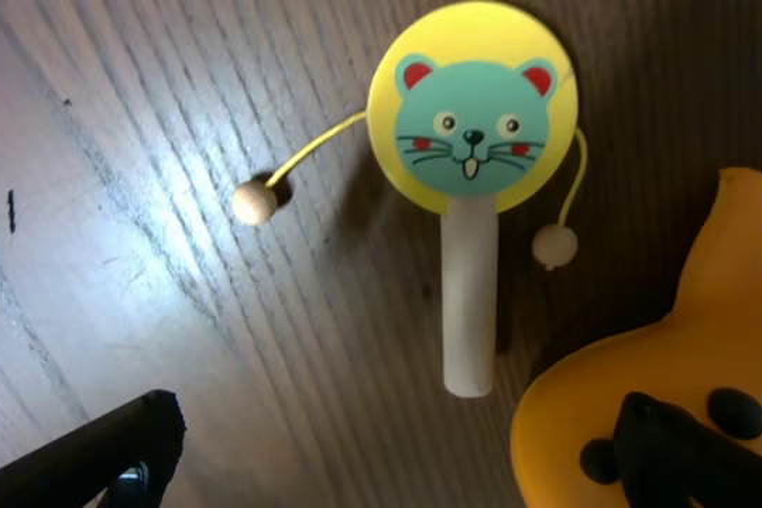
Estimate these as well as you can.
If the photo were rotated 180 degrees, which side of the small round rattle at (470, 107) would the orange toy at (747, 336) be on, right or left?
Left
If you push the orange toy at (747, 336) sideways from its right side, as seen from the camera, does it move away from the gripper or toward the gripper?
Toward the gripper
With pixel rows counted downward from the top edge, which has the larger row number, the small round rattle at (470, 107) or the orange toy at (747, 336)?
The orange toy
